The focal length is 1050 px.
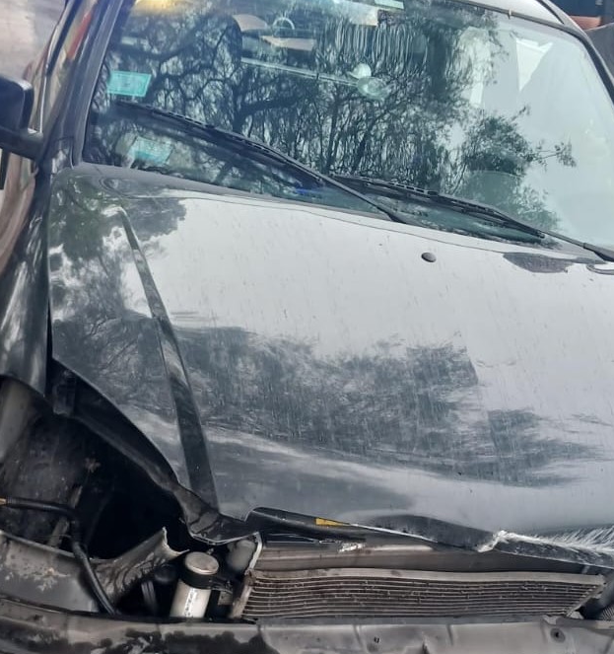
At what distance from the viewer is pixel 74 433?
223 centimetres

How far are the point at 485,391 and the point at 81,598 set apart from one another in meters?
0.94

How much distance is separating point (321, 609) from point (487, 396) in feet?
1.88

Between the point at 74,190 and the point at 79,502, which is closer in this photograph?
the point at 79,502

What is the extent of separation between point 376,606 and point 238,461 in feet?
1.61

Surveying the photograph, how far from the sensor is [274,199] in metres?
2.82

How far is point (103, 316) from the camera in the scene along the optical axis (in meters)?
2.19

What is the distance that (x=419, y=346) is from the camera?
2345 millimetres

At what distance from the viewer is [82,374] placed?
2051mm

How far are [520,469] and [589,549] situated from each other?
0.22 metres

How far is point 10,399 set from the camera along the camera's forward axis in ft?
7.32

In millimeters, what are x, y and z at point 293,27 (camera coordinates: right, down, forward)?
(-43, -936, 3269)

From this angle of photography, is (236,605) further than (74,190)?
No

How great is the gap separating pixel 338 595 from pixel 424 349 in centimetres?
57

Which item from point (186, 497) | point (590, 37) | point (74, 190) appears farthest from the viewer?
point (590, 37)

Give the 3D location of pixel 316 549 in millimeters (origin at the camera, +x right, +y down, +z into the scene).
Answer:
(20, 445, 2090)

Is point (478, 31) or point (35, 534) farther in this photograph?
point (478, 31)

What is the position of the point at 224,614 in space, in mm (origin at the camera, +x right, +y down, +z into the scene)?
(-167, 578, 2110)

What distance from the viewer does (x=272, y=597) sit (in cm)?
210

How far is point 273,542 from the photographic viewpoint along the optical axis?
2.05m

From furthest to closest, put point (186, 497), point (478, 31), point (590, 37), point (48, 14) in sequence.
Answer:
point (48, 14), point (590, 37), point (478, 31), point (186, 497)

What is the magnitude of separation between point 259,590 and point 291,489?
26cm

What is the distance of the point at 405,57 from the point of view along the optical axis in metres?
3.35
